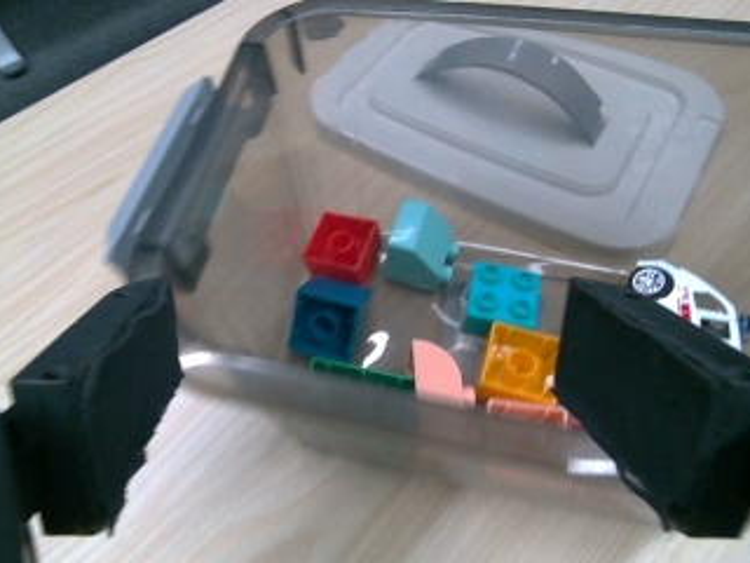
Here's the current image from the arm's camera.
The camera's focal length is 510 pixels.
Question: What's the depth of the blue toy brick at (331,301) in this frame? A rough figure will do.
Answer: Looks like 25 cm.

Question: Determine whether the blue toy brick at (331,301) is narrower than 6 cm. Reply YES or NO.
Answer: YES

